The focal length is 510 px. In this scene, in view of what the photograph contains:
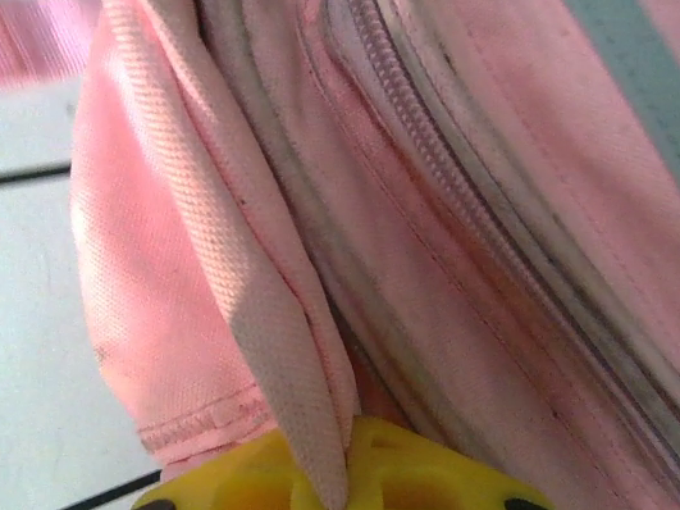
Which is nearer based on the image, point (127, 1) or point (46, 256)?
point (127, 1)

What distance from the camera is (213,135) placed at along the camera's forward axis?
8.1cm

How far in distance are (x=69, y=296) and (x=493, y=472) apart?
0.132 m

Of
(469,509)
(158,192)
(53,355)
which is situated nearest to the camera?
(469,509)

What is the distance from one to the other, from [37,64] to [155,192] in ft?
0.308

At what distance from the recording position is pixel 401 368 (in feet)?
0.319

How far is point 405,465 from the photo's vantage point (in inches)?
2.80

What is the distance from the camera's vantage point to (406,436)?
3.14 inches

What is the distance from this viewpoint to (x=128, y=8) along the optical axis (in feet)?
0.264

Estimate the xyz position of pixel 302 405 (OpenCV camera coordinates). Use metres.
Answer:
(-0.005, 0.021, 0.071)

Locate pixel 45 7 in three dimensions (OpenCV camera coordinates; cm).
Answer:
(-9.0, -7.6, 15.1)

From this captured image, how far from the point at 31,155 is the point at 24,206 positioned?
0.016 metres

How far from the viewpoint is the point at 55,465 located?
14.5 cm

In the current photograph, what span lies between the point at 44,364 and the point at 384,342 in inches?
4.29

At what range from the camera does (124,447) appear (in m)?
0.154

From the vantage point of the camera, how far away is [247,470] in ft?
0.231

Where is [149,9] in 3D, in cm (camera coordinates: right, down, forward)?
(-3.1, -3.9, 8.0)

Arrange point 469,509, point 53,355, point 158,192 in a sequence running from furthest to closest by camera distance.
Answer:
point 53,355, point 158,192, point 469,509

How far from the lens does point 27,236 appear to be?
146 mm

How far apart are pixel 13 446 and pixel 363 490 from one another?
125mm

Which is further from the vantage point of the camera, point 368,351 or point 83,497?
point 83,497

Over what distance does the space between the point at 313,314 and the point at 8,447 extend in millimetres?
118

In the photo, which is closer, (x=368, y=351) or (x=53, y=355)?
(x=368, y=351)
